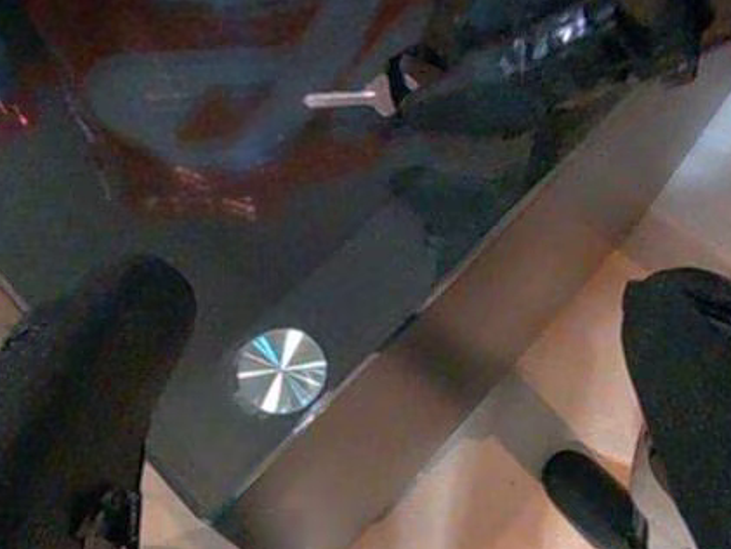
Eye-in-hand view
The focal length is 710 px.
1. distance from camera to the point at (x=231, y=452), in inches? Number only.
8.1
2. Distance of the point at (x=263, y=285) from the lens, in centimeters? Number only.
22.8
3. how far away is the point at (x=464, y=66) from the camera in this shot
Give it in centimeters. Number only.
21.6
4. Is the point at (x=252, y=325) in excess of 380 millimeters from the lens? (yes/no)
no
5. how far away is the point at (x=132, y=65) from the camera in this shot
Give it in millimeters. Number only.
274
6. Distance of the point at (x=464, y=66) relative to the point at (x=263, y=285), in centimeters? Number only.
9.3
